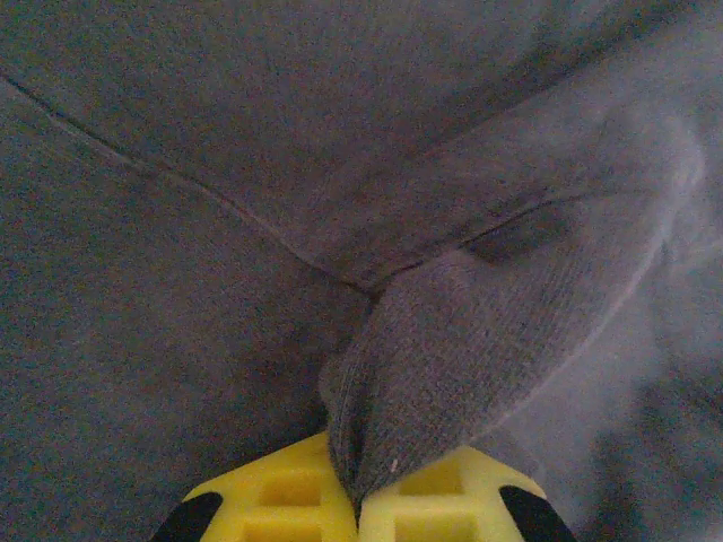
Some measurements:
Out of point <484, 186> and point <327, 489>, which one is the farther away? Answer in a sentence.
It would be point <484, 186>.
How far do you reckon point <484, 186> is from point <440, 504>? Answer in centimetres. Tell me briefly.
About 7.0 centimeters.
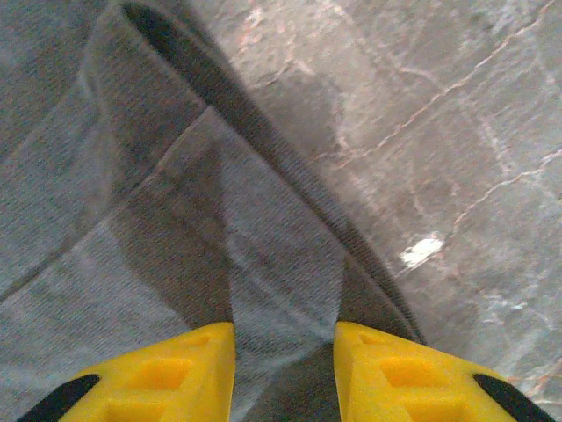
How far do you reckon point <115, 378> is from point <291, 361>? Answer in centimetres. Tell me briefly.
About 5.3 centimeters.
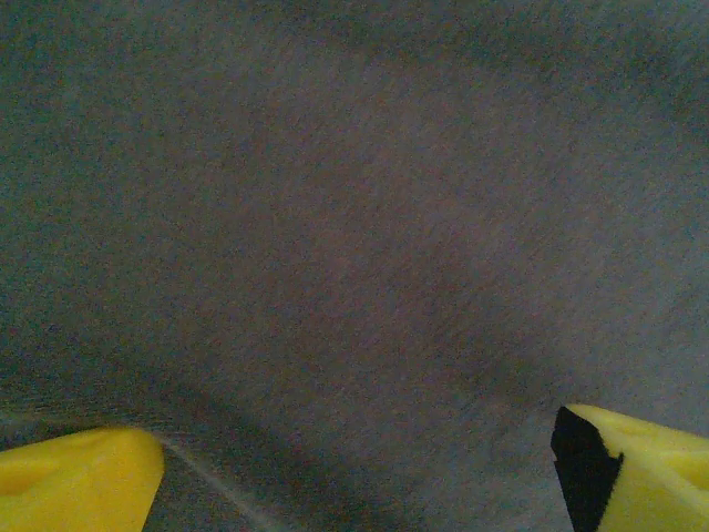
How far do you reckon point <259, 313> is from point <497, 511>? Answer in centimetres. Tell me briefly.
About 7.9 centimeters.
